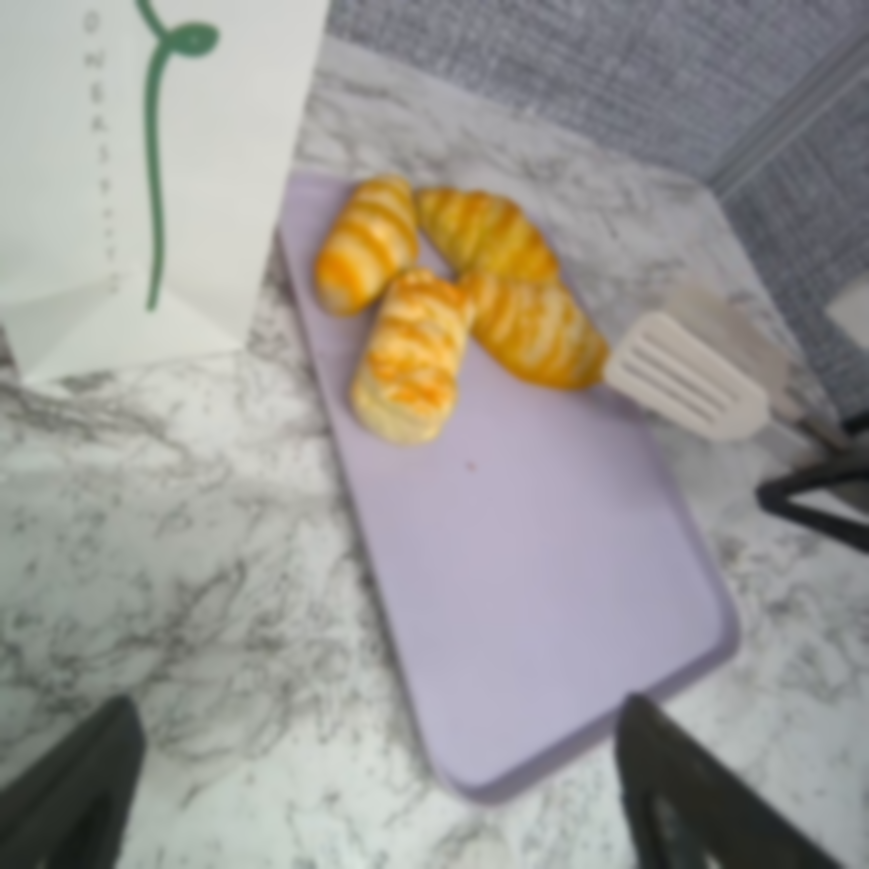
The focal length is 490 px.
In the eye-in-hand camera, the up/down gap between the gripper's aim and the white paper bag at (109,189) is 8.6 cm up.
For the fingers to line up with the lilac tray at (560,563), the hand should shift 12.2 cm right.
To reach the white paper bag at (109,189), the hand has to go left.
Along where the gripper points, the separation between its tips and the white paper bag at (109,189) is 12.9 cm.
